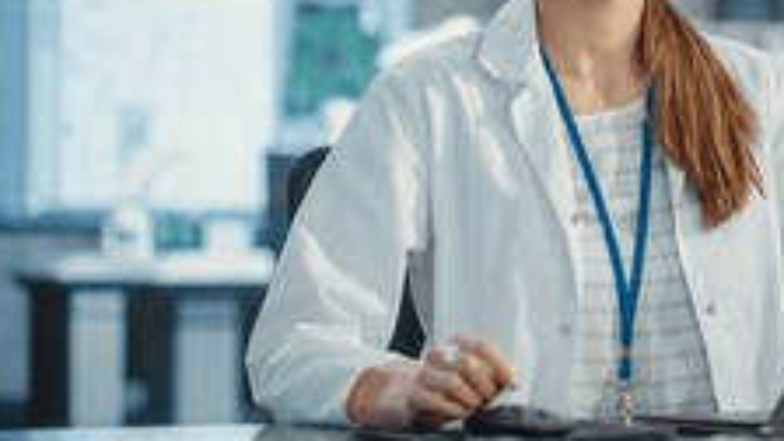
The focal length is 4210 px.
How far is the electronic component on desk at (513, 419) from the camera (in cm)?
470.5
